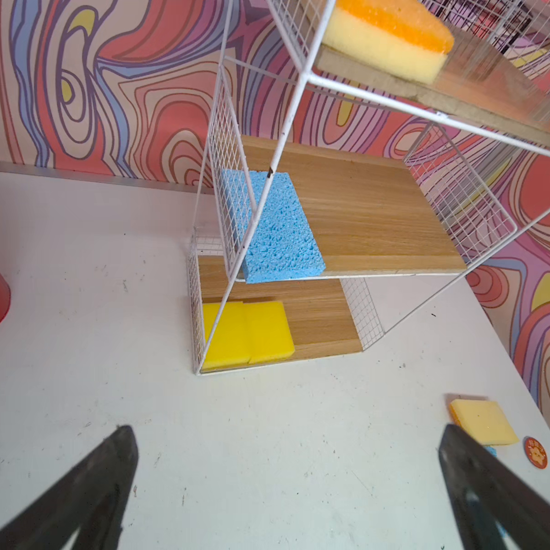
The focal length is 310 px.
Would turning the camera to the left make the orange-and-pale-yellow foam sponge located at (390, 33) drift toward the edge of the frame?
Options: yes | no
yes
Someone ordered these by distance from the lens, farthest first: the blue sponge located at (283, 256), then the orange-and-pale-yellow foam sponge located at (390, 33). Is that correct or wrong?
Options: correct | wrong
correct
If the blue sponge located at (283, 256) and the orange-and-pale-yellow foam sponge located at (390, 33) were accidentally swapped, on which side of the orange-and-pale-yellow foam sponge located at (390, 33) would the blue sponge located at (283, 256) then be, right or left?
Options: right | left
right
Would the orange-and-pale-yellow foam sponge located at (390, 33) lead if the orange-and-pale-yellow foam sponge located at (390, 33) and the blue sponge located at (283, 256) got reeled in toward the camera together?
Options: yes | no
yes
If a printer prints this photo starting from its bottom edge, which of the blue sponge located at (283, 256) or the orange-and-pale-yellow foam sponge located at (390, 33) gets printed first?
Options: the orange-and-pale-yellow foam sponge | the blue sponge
the blue sponge
